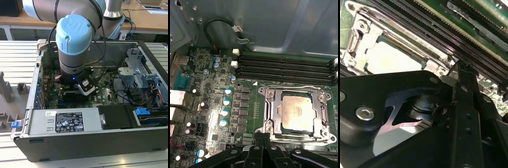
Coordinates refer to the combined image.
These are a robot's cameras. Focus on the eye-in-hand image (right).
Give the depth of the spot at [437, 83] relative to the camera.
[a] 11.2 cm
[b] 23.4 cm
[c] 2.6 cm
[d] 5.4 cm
a
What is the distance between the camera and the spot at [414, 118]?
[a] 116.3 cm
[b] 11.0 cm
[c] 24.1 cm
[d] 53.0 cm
b
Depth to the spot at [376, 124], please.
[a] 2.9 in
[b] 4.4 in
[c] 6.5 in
a
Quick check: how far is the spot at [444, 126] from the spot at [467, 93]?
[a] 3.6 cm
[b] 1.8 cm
a
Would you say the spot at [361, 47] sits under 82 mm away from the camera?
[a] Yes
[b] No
b
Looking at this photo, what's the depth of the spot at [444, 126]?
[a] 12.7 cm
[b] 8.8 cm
b
